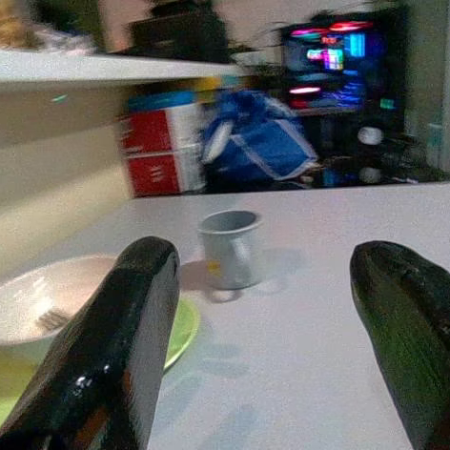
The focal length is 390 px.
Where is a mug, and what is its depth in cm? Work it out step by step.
Position in the image: (231, 248)
Endpoints: (204, 249), (258, 249)
Size in pixels = 258 - 204 = 54 px
Real size ≈ 6.5 cm
Distance from the camera = focal length × real size / size in pixels = 390 × 6.5 / 54 = 46.9 cm
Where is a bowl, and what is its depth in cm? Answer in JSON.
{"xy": [45, 304], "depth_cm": 40.4}
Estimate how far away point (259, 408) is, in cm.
28.9
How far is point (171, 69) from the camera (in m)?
0.857
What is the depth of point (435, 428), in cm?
6.7
